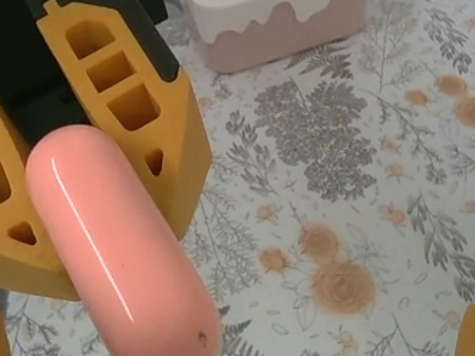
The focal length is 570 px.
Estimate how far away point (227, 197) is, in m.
0.486
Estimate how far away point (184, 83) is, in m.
0.141
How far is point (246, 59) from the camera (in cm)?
58.3
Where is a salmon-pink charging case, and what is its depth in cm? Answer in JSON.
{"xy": [152, 310], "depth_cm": 9.9}
